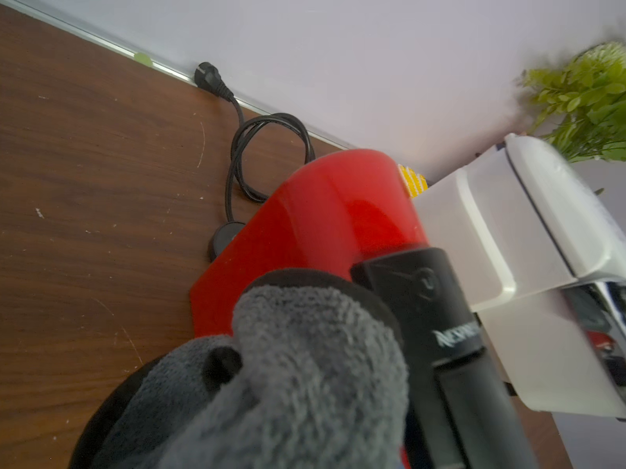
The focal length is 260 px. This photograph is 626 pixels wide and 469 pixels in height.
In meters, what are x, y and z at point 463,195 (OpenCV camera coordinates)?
(0.107, -0.025, 0.202)

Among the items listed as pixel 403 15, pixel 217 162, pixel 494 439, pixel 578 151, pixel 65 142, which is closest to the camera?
pixel 494 439

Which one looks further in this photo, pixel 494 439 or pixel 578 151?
pixel 578 151

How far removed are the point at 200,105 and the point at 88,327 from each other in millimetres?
287

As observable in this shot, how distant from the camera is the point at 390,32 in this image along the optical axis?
397mm

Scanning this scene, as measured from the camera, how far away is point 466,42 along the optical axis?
0.43m

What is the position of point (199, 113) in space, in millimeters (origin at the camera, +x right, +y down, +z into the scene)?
(-155, -152, 351)

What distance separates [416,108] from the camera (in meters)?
0.52

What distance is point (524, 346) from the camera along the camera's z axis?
18.9 cm

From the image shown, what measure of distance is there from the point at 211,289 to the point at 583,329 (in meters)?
0.24

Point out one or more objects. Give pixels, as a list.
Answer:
- coiled power cord (258, 154)

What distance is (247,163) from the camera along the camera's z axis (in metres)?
0.36

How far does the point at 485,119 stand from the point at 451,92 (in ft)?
0.41

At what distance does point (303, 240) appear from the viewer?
0.12 meters

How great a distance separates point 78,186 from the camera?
22.8 centimetres

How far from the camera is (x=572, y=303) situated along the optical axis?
0.550ft

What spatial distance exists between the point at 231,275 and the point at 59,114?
24.8cm

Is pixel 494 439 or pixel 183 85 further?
pixel 183 85
